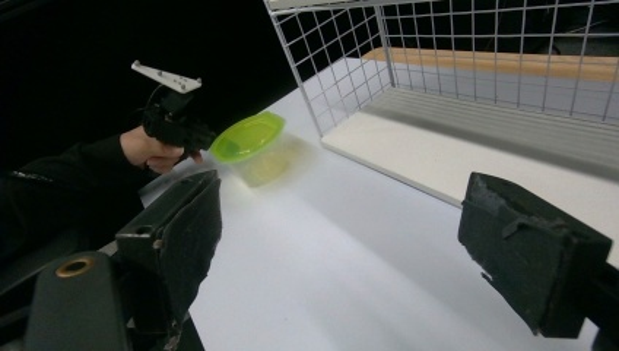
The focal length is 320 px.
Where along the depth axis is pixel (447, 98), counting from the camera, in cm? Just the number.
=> 41.6
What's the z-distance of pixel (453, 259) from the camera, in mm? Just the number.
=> 261
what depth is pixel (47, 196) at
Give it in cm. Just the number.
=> 43.1
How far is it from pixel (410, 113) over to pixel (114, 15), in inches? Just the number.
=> 33.6
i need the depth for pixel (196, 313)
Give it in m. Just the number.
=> 0.309
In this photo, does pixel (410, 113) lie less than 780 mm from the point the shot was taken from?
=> yes
